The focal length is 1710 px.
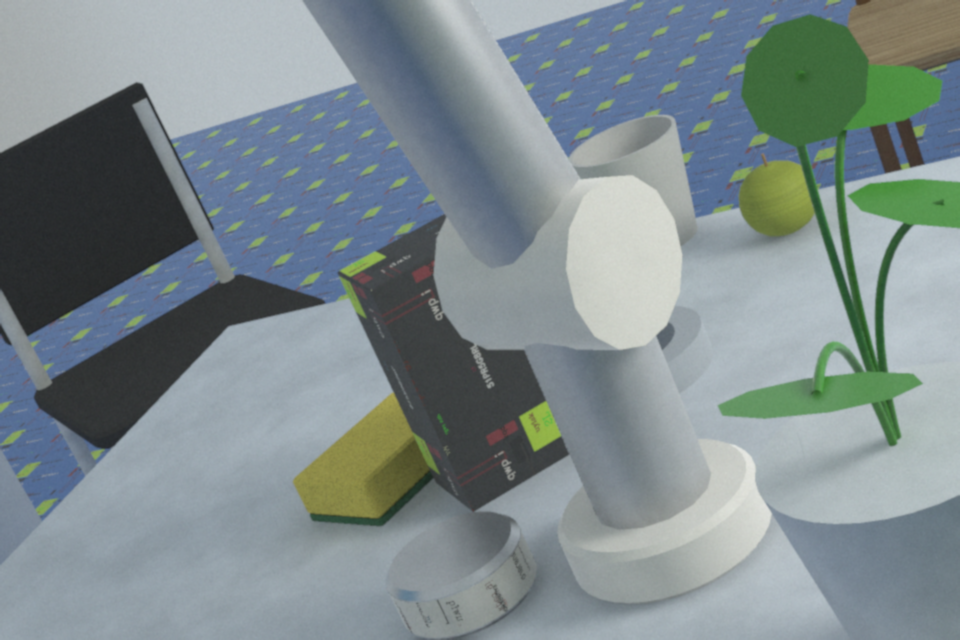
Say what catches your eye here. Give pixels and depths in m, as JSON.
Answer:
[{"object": "can", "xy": [461, 575], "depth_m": 0.961}, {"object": "sponge", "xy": [366, 471], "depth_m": 1.137}]

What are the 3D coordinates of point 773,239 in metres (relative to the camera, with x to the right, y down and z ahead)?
(0.225, -0.062, 1.309)

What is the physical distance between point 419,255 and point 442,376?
0.077 meters

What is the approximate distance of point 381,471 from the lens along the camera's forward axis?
1.135 m

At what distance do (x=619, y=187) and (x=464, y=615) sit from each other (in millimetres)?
263

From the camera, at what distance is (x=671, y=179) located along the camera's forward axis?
1.349 metres

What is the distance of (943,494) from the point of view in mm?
697

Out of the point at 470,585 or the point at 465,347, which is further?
the point at 465,347

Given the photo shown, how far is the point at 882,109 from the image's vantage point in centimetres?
73.7

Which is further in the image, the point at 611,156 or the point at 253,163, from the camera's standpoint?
the point at 253,163

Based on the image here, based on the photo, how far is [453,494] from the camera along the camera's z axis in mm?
1128

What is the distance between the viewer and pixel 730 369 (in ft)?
3.741

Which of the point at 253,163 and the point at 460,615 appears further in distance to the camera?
the point at 253,163

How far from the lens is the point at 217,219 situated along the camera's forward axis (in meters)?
5.450

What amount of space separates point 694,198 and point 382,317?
9.593ft

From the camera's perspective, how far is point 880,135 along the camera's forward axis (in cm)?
279.9

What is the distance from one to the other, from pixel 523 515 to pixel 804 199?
1.200ft

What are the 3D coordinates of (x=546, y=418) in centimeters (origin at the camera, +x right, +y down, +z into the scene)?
(4.3, 6.4, 110.9)
